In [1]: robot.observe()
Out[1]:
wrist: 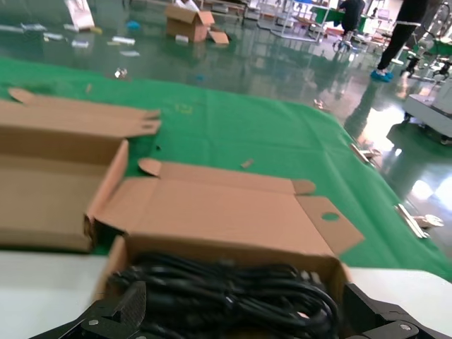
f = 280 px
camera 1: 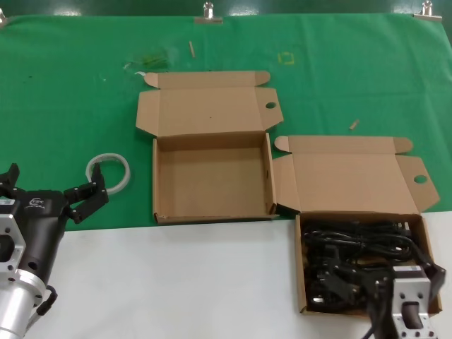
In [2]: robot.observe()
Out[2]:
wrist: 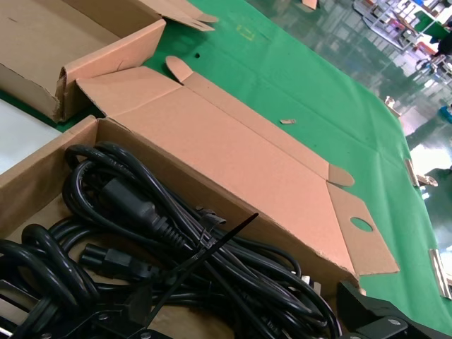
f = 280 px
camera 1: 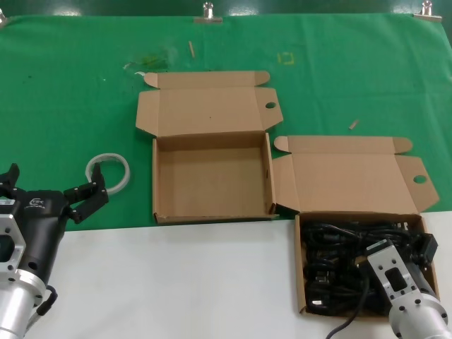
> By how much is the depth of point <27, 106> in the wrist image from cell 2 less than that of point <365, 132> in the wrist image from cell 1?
2.73 m
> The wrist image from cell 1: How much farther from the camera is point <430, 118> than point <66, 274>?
approximately 2.55 m
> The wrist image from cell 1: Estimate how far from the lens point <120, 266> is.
approximately 0.28 m
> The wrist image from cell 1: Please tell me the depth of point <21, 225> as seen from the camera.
approximately 0.34 m
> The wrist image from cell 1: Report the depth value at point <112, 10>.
approximately 4.92 m
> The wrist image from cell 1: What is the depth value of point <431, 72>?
approximately 4.28 m
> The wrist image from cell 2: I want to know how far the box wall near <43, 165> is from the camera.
approximately 0.17 m
